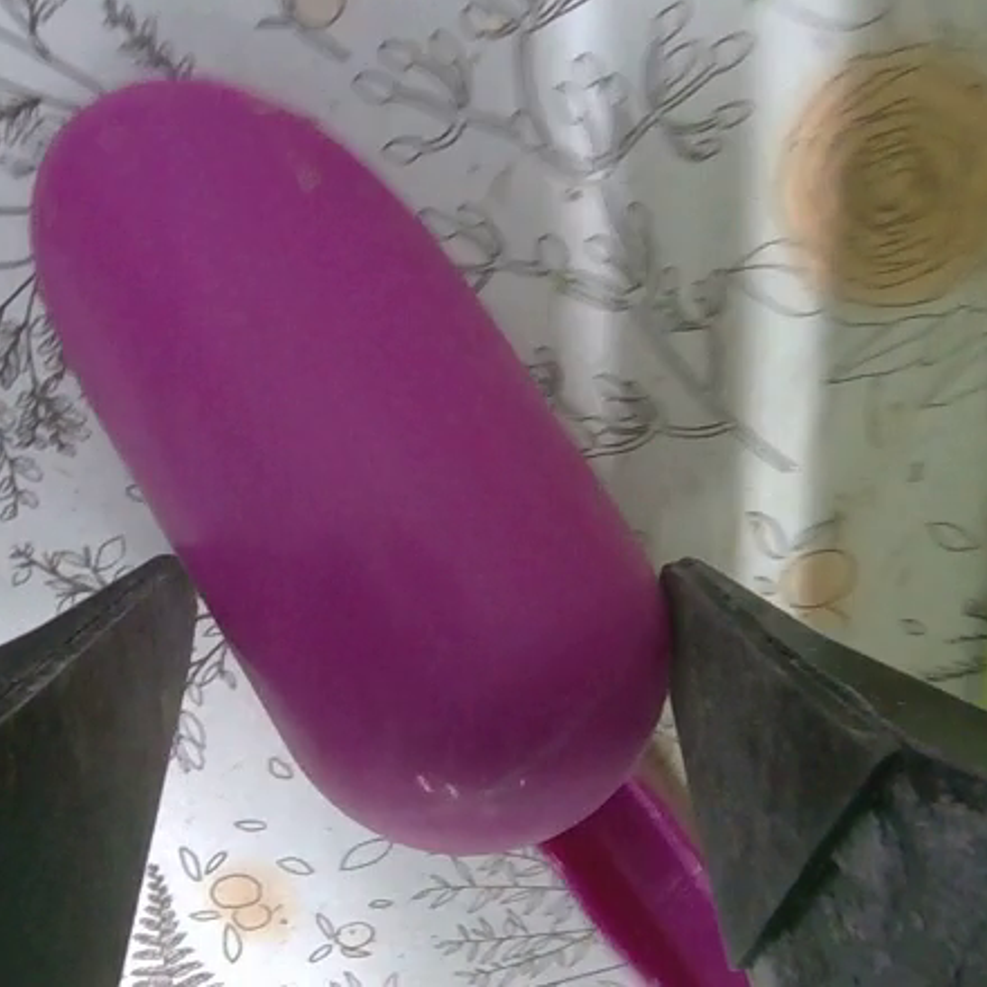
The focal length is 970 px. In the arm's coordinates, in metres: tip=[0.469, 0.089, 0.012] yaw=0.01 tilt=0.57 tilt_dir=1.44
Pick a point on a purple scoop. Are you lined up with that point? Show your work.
Purple scoop: pixel (384, 510)
Spot straight below the gripper: (425, 578)
Gap right in the picture ~ -0.007 m
Gap up in the picture ~ 0.020 m
Picture right, in the arm's axes = (cos(yaw), sin(yaw)) = (cos(0.01), sin(0.01)) = (1.000, 0.010)
Picture up, in the arm's axes = (-sin(yaw), cos(yaw)) = (-0.010, 1.000)
Move = gap right * picture right + gap up * picture up = -0.007 * (1.000, 0.010) + 0.020 * (-0.010, 1.000) = (-0.007, 0.020) m
New position = tip + move = (0.469, 0.089) + (-0.007, 0.020) = (0.462, 0.109) m
Length of the move = sqrt((-0.007)**2 + 0.020**2) = 0.021 m
Lined up (within 0.02 m)? 0.021 >= 0.02, so no
